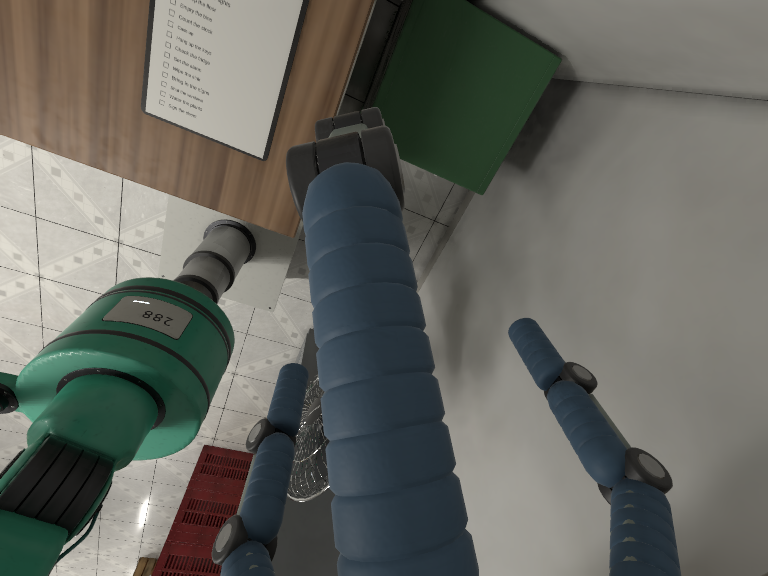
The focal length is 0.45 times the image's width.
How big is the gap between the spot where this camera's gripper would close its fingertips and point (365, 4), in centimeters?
62.5

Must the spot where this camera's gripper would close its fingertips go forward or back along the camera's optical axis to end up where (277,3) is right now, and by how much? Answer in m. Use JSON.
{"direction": "forward", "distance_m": 0.403}

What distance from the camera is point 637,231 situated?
77.8cm

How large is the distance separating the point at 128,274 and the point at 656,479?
2.194m

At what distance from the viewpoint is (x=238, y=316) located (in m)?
1.997

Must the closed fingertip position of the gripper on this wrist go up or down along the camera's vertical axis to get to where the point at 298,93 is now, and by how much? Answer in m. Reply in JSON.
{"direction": "up", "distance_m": 0.355}

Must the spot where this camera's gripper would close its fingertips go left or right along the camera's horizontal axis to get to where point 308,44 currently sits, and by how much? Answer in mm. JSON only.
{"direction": "left", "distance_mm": 133}

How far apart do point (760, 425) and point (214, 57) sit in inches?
39.40

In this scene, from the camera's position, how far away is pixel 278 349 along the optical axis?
2141mm

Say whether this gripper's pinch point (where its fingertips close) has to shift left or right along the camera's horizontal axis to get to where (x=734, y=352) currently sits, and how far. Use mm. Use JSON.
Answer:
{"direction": "right", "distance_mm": 531}

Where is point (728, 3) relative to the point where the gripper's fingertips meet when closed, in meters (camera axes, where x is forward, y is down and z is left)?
(0.251, -0.340, -0.403)

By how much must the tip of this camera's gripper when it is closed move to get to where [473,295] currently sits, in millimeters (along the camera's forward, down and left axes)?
(1168, 24, -328)

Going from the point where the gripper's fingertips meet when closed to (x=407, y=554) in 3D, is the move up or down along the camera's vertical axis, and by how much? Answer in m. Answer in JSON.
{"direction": "down", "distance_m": 0.023}

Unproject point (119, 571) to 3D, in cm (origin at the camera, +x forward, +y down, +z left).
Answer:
(353.2, 277.3, 258.7)

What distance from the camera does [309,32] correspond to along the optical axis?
60.5 cm

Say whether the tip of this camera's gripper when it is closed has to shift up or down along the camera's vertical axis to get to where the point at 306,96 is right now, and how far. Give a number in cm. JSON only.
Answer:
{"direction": "up", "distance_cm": 35.1}

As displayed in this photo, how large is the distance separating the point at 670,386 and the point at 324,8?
86.0cm

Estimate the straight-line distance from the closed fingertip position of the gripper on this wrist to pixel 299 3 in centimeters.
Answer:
63.0

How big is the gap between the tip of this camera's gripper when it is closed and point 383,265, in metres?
0.128

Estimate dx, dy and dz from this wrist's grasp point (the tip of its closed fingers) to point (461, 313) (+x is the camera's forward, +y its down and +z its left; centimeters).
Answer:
(120.9, 9.4, -29.2)
